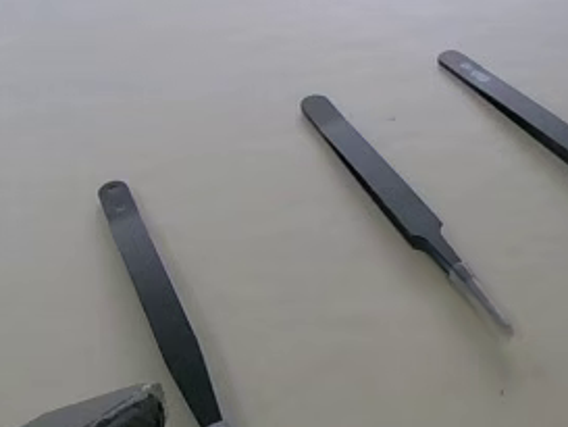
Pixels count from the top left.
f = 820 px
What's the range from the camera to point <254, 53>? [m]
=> About 0.287 meters.
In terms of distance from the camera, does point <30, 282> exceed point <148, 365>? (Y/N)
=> Y
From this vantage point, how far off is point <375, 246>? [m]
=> Estimated at 0.201 meters.
